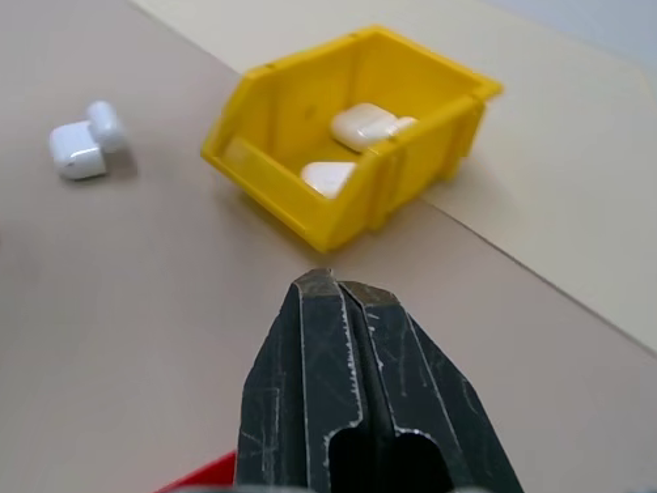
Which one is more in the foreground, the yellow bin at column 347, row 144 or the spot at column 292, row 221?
The spot at column 292, row 221.
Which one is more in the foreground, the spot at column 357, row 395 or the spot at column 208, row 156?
The spot at column 357, row 395.
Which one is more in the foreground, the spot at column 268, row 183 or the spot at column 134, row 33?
The spot at column 268, row 183.
